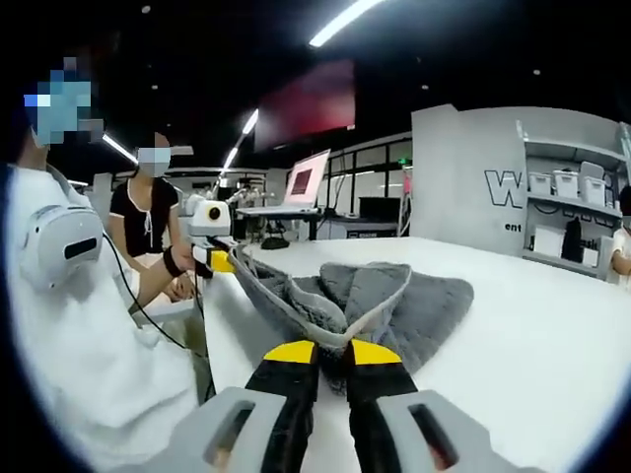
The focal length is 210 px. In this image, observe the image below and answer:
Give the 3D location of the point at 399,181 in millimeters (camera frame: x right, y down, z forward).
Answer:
(1419, -1266, 3774)

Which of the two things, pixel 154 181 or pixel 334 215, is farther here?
pixel 334 215

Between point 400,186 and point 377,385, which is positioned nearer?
point 377,385

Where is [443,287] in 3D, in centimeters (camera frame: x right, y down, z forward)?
(17.5, 6.2, 27.7)

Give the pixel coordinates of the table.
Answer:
(532, 356)

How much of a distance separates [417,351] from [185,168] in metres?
7.209

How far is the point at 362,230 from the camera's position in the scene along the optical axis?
2.583 meters

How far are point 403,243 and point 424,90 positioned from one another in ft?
8.305

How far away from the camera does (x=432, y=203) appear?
100.80 inches

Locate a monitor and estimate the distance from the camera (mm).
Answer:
[306, 177], 854 mm

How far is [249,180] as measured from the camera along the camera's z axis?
19.935ft

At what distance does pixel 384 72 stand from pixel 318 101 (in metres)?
2.101

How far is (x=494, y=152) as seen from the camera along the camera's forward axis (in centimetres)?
186.5

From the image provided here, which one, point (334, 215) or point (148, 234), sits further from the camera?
point (334, 215)

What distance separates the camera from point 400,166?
12.194ft

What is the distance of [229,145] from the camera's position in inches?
172.23

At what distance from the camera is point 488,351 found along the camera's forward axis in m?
0.154

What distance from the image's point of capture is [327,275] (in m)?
0.315

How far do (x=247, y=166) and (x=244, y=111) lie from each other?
3.270 m
